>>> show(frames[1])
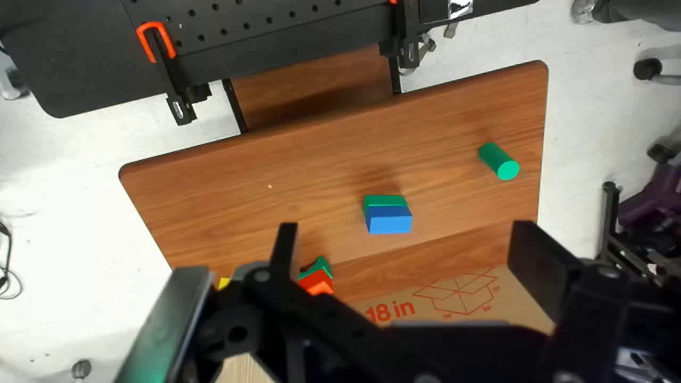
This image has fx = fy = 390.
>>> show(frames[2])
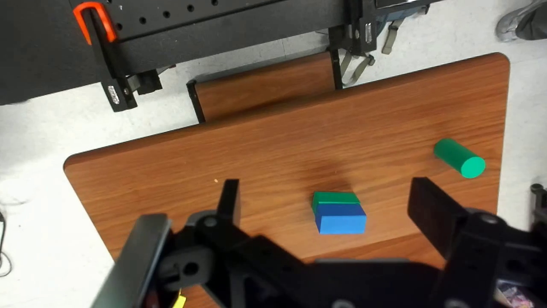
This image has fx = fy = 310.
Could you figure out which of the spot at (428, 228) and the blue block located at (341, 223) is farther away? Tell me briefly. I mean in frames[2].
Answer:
The blue block located at (341, 223) is further.
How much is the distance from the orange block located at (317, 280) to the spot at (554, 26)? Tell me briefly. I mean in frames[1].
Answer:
About 104.2 cm apart.
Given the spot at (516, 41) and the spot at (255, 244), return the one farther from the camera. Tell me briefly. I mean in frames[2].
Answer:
The spot at (516, 41), I'd say.
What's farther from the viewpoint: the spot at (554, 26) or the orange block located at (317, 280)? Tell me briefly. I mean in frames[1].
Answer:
I think the spot at (554, 26).
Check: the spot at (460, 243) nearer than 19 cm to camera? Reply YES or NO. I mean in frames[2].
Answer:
YES
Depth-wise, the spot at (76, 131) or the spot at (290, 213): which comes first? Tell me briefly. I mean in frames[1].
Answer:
Going with the spot at (290, 213).
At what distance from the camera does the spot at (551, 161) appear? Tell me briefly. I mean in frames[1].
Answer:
It's roughly 136.5 cm from the lens.
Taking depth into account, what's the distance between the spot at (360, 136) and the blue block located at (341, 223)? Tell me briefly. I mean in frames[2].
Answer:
About 12.1 cm, straight-line.
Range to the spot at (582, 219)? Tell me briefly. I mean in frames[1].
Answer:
About 150.8 cm from the camera.
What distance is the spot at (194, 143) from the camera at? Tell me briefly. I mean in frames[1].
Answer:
I'd estimate 127.9 cm.
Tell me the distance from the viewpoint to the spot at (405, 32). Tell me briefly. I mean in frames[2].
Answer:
About 100.4 cm from the camera.
